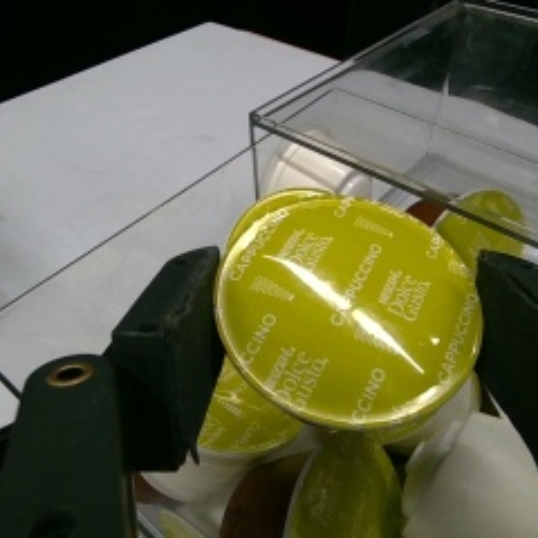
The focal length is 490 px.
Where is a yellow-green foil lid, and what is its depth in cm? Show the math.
Position in the image: (346, 294)
Edge pixels: (218, 312), (478, 312)
Size in the image = 478 - 218 = 260 px
True size ≈ 4.7 cm
Depth = focal length · true size / size in the image = 490 · 4.7 / 260 = 8.9 cm
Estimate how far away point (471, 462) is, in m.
0.109
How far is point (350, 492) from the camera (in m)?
0.112
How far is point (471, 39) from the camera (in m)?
0.291
